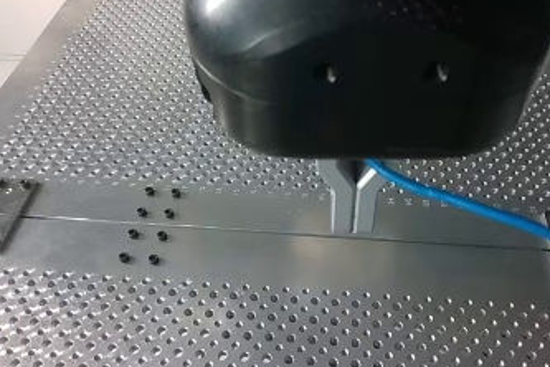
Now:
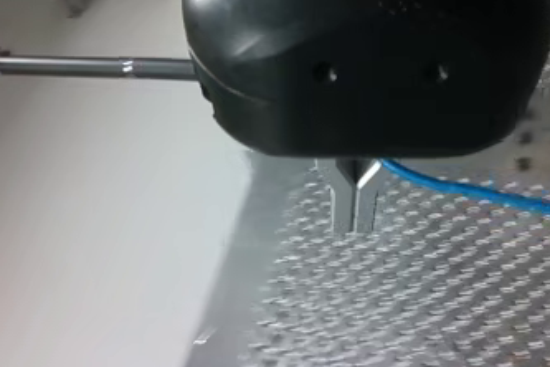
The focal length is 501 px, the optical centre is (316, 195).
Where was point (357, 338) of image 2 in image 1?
out of view
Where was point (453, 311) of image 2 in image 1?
out of view
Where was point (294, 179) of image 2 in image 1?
out of view
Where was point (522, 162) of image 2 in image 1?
[125, 256]
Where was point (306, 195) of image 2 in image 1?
out of view
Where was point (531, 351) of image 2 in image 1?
out of view
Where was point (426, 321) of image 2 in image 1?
out of view
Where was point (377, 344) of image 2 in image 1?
out of view
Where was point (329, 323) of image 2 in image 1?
out of view
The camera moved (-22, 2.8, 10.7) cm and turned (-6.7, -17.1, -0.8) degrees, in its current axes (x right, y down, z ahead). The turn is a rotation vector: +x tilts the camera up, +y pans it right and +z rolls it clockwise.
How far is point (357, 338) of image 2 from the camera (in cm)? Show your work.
Same point in image 1: out of view, so can't triangulate
Estimated depth ≈ 39.1 cm
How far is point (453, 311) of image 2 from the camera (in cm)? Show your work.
Same point in image 1: out of view, so can't triangulate
Estimated depth ≈ 38.7 cm
